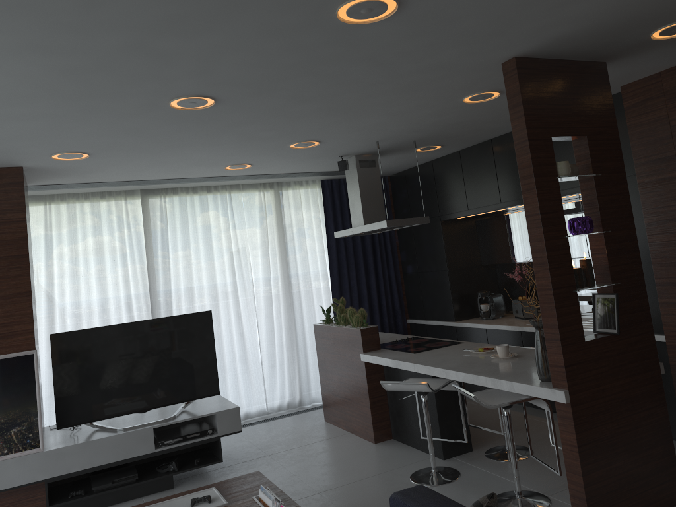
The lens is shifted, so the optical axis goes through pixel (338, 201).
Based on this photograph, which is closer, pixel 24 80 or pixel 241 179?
pixel 24 80

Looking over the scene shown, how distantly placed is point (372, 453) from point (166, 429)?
1689mm

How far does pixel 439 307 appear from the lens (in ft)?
21.5

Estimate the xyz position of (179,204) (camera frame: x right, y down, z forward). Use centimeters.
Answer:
(-171, 3, 629)

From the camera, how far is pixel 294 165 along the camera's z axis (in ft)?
18.8

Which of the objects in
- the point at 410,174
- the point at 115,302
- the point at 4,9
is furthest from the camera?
the point at 410,174

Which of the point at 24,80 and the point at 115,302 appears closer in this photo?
the point at 24,80

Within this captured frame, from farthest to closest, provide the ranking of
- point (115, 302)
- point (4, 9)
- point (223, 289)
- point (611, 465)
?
1. point (223, 289)
2. point (115, 302)
3. point (611, 465)
4. point (4, 9)

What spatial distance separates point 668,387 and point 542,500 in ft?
4.58

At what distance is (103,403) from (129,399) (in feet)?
0.63

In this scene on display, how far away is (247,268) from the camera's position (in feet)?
21.3

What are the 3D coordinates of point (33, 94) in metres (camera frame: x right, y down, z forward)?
(-1.49, -0.52, 2.85)

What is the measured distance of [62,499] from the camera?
4.16 metres

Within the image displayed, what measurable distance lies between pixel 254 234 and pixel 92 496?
10.1ft

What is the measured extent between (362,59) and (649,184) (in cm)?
238

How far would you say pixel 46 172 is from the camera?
4657mm

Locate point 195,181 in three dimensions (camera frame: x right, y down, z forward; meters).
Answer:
(-1.45, -0.20, 5.95)

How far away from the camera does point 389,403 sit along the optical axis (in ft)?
16.5

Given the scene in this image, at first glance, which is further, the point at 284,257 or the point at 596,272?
the point at 284,257

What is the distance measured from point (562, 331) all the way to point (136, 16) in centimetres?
252

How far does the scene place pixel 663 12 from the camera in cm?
281

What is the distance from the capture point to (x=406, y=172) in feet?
22.9

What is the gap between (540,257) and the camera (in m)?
3.12
